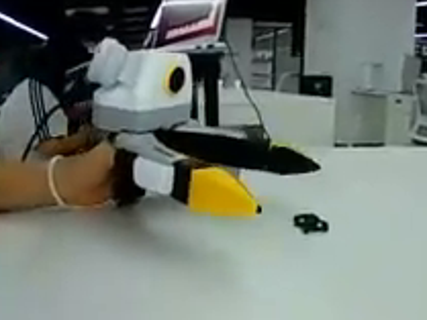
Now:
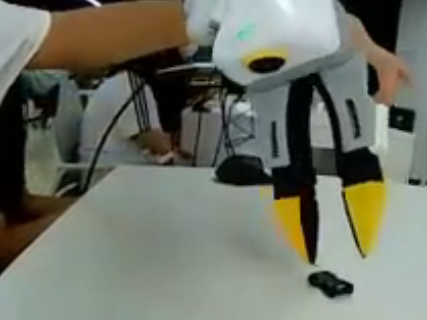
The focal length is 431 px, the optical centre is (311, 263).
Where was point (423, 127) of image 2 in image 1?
[342, 91]
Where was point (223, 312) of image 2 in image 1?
[163, 317]
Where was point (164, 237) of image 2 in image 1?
[91, 244]
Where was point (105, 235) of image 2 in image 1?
[30, 253]
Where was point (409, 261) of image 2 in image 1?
[350, 228]
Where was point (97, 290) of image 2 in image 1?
[28, 316]
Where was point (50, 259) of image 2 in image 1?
out of view
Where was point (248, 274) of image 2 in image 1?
[183, 269]
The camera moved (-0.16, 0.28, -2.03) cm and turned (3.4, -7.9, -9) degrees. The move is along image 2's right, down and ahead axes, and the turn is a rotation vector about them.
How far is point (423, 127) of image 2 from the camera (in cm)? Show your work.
Match in image 1: (342, 91)
Lens distortion: too large to triangulate
Estimated depth ≈ 469.6 cm
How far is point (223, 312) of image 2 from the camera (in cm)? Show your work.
Match in image 1: (163, 317)
Lens distortion: too large to triangulate
Estimated depth ≈ 25.0 cm
